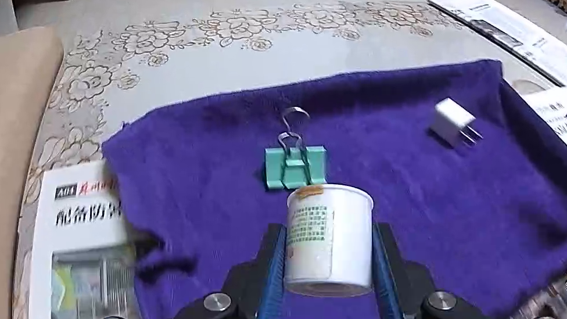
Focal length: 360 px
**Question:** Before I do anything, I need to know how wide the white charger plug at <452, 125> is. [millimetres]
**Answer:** 34

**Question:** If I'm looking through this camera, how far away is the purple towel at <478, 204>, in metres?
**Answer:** 0.258

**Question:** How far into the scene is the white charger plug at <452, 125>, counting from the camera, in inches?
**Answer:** 11.3

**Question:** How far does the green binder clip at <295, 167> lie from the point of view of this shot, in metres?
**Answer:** 0.245

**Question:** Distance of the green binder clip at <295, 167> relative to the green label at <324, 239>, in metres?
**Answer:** 0.146

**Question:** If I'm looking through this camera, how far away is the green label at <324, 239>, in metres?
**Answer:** 0.101

